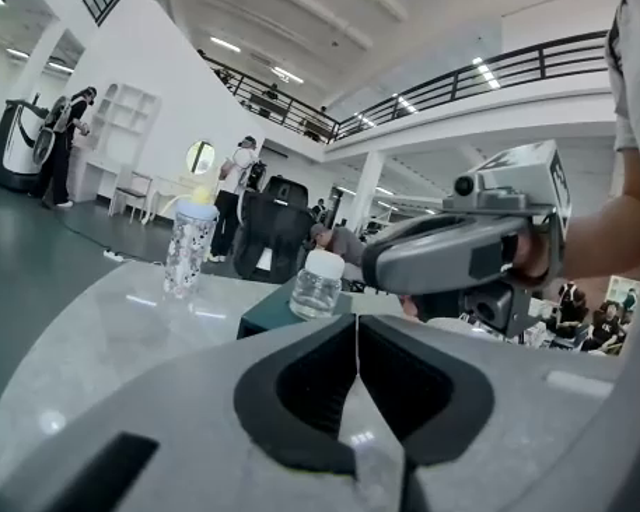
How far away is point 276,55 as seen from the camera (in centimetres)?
427.4

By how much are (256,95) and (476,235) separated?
5.889m

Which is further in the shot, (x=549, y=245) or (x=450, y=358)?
(x=549, y=245)

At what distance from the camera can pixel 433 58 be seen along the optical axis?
7.966ft

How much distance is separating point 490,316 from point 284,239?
1463 mm

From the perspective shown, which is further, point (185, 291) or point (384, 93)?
point (384, 93)

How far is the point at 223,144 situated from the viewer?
3.078 meters

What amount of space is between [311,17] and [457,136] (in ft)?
15.820

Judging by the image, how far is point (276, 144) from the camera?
4745mm

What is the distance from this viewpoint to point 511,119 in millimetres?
1223

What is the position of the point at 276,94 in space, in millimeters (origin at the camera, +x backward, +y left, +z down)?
(-4490, 1286, -4089)

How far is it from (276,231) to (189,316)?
1.142 m

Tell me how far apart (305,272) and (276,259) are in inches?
49.98

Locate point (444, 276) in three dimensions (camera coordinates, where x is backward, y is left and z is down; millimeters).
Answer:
(-90, -58, 11)

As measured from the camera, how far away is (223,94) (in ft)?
9.141

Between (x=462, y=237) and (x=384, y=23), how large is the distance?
19.007ft

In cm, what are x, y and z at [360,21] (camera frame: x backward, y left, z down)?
(-291.0, -69.4, -524.3)

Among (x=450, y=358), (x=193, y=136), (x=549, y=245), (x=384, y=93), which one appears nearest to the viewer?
(x=450, y=358)

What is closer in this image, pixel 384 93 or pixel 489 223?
pixel 489 223

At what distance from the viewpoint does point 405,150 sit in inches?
109.86

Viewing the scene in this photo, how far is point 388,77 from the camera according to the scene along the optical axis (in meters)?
3.410

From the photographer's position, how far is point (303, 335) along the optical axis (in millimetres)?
92

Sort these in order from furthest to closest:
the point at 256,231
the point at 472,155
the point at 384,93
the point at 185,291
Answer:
the point at 384,93 → the point at 472,155 → the point at 256,231 → the point at 185,291
